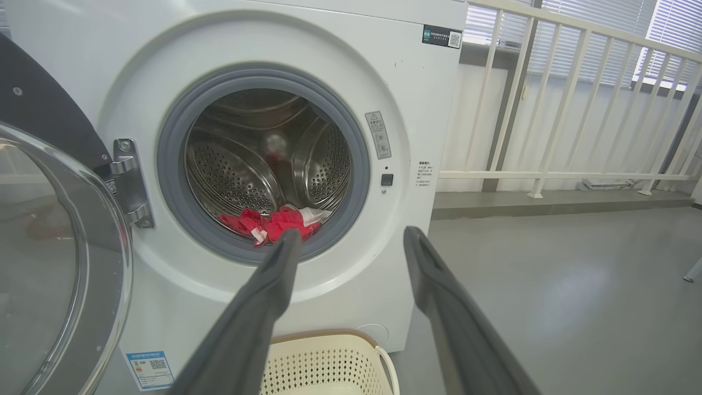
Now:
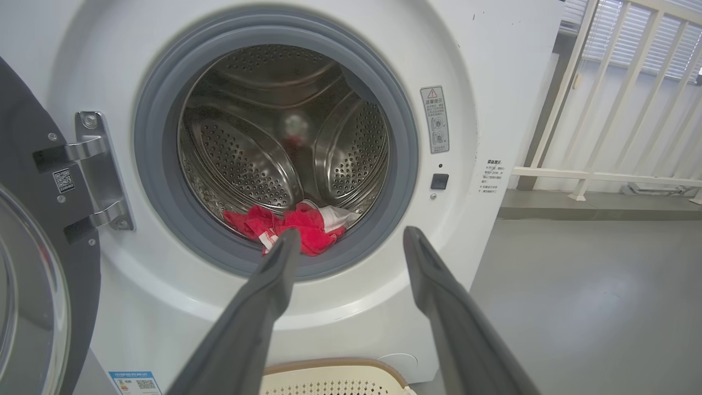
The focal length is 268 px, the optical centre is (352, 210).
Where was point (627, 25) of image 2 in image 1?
[562, 41]
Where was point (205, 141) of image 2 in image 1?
[198, 160]
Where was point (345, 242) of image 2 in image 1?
[320, 233]
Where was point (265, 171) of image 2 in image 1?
[251, 184]
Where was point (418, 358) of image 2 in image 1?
[388, 328]
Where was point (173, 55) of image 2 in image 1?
[187, 98]
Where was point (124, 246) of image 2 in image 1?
[146, 241]
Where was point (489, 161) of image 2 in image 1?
[420, 162]
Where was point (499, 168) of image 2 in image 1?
[428, 167]
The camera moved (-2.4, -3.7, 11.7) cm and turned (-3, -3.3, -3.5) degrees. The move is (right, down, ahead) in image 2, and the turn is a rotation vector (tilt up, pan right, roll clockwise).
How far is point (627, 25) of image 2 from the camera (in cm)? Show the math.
In image 1: (562, 41)
Lens distortion: too large to triangulate
Depth ≈ 122.1 cm
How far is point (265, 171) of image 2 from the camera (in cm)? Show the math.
In image 1: (251, 184)
Lens distortion: small
With the camera's turn undone = (251, 184) rotated by (3, 3.3, 3.5) degrees = (270, 165)
Shift in y = 165 - 171 = -6 px, too small to triangulate
Depth ≈ 68.4 cm
